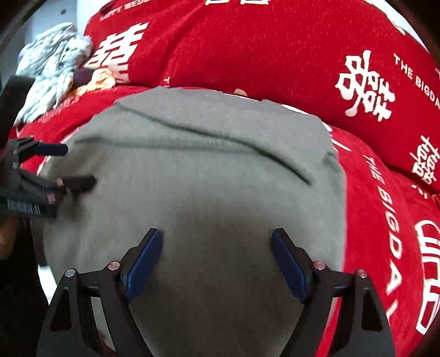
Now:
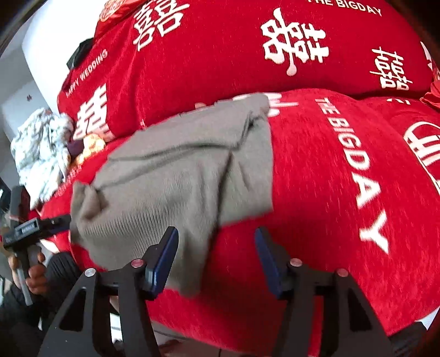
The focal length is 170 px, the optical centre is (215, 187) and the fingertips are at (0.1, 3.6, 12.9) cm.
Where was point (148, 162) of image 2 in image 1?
[178, 136]
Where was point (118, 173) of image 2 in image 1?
[125, 128]
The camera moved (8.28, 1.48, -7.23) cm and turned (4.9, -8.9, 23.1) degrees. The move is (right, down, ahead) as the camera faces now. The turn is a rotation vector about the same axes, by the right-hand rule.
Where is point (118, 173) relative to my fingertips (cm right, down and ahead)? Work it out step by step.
Match in image 1: (125, 128)
Lens distortion: too large to triangulate
Depth by eye ≈ 29.2 cm
Right of the camera ≈ -19.1 cm
Down from the camera ≈ -2.9 cm
Offset = (right, down, depth) − fingertips = (-19.1, -2.9, 29.2) − (0.1, 3.6, 12.9) = (-19.2, -6.5, 16.3) cm
If I closed now, would that point be between the fingertips? no
